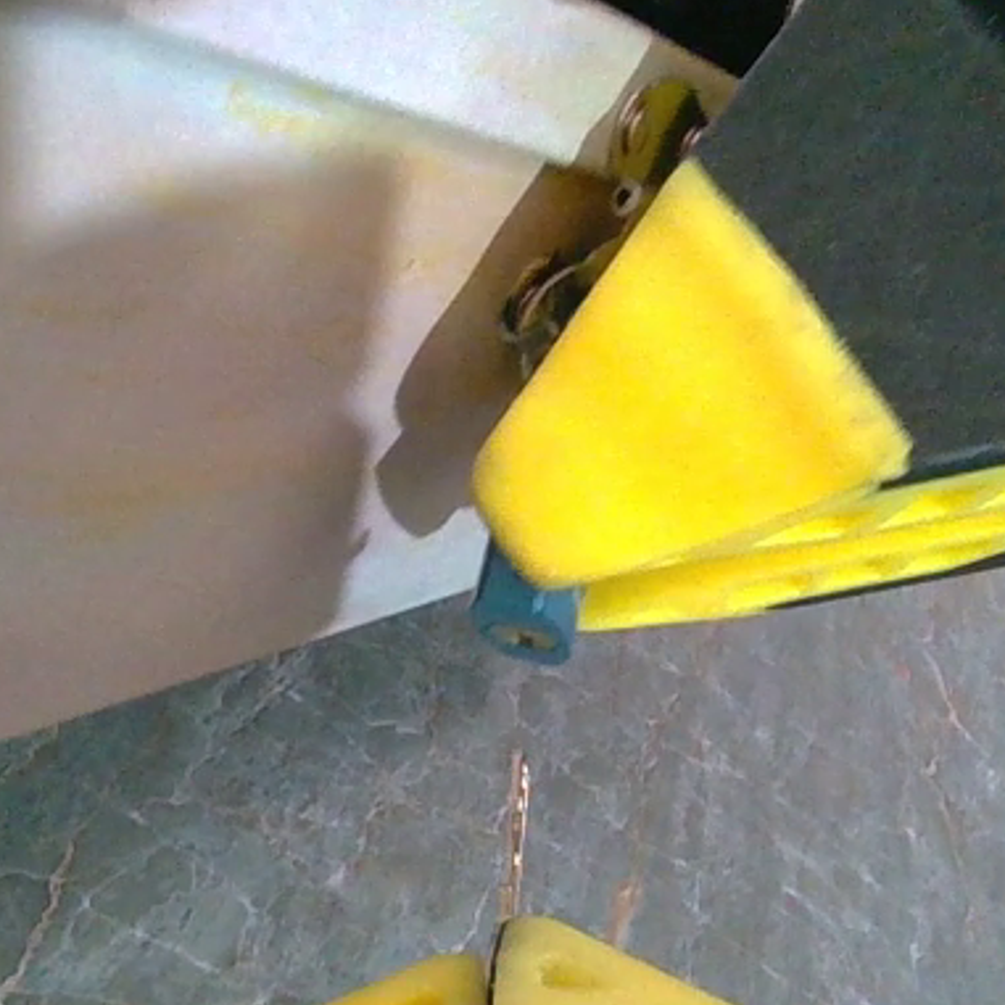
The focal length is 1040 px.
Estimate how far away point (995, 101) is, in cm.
9.4
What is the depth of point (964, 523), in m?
0.116
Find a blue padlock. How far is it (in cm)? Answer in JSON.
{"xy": [523, 615], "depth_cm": 10.8}
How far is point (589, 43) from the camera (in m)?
0.099
